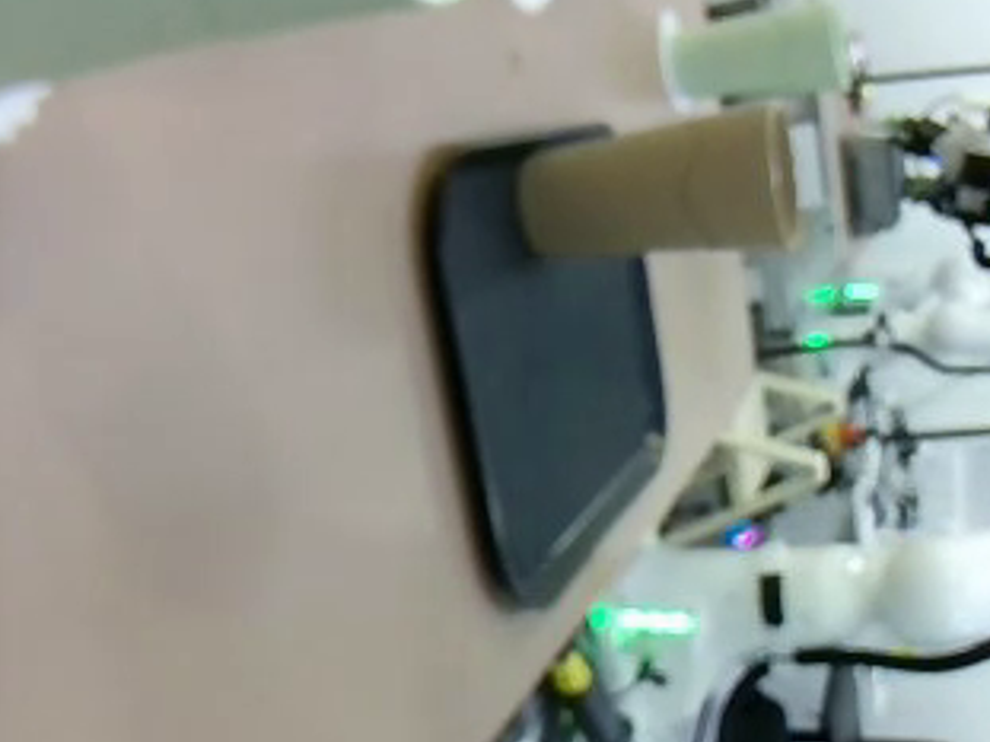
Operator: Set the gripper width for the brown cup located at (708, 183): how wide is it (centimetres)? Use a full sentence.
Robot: The real width of the brown cup located at (708, 183) is roughly 6cm.
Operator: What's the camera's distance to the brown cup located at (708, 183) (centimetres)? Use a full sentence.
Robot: The depth of the brown cup located at (708, 183) is 56cm.
